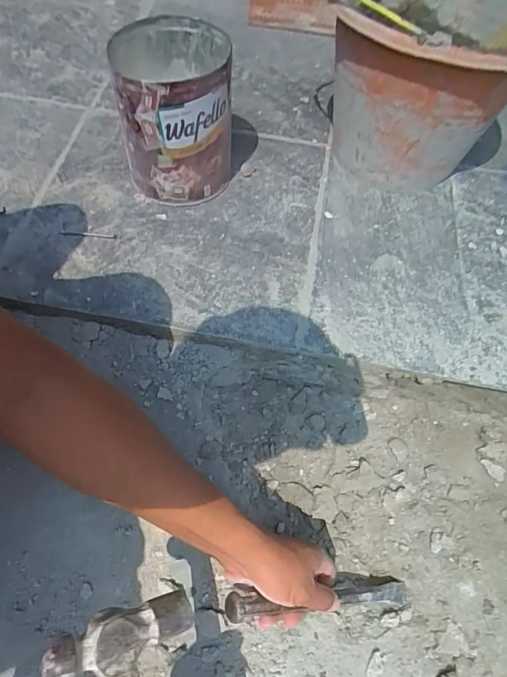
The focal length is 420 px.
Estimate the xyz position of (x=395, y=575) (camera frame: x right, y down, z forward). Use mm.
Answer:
(167, 279, 456)

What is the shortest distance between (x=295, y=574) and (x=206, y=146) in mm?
517

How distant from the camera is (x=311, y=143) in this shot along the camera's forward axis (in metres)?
0.744

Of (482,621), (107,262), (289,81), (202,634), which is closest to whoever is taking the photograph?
(202,634)

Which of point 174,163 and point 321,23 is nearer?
point 174,163

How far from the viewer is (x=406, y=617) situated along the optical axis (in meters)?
0.430

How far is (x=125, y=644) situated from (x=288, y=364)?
0.363 meters

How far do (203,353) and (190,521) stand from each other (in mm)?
237

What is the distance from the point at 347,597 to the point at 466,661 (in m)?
0.162

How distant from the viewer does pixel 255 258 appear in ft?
1.928

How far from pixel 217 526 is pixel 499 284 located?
500 millimetres

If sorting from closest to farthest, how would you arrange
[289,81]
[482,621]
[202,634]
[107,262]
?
[202,634]
[482,621]
[107,262]
[289,81]

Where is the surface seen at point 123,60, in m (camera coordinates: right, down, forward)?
(-0.173, -0.354, 0.602)

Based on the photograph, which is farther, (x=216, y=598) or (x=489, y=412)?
(x=489, y=412)

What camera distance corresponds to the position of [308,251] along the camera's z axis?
23.82 inches

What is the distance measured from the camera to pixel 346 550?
459mm

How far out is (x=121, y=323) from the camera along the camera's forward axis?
1.712ft

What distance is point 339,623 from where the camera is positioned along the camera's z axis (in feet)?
1.372

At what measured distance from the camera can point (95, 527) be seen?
0.432 metres

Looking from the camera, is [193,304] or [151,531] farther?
[193,304]

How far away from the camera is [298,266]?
0.587 m

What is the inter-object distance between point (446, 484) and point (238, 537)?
0.330 meters

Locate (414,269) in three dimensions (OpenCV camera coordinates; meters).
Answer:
(0.217, -0.087, 0.597)
